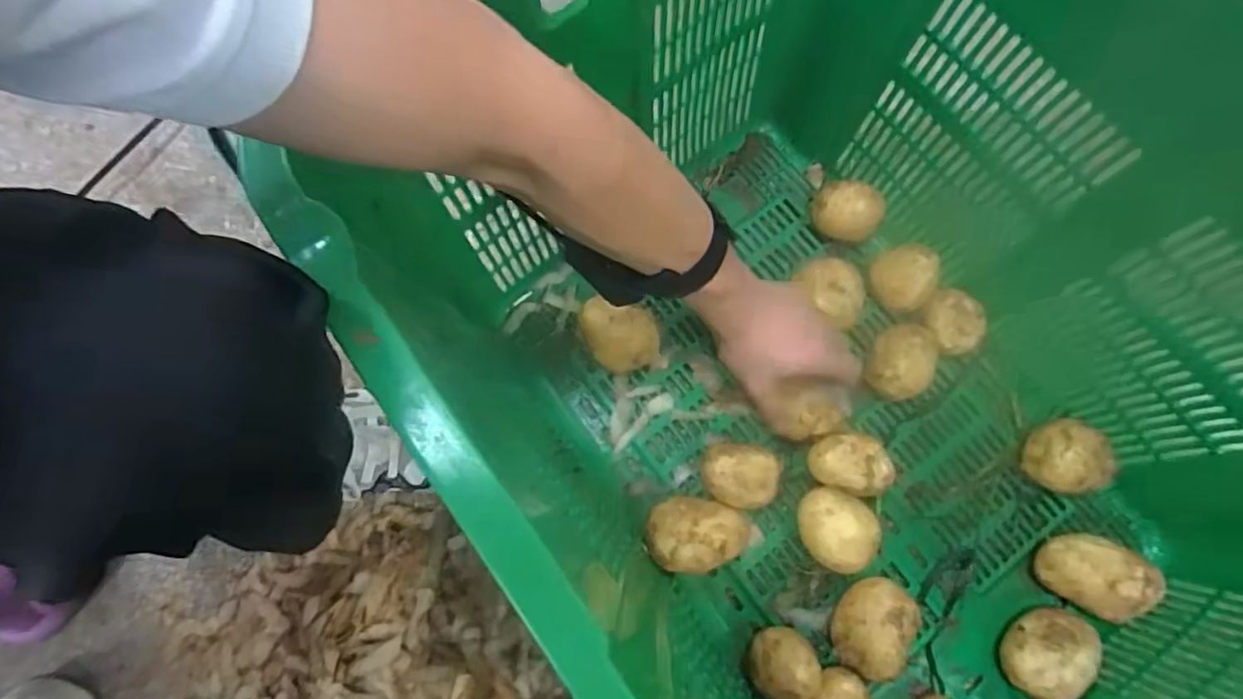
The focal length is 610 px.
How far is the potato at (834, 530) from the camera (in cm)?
55.1
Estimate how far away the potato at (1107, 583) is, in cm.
52.5
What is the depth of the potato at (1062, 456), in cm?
54.8
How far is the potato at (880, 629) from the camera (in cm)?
52.8
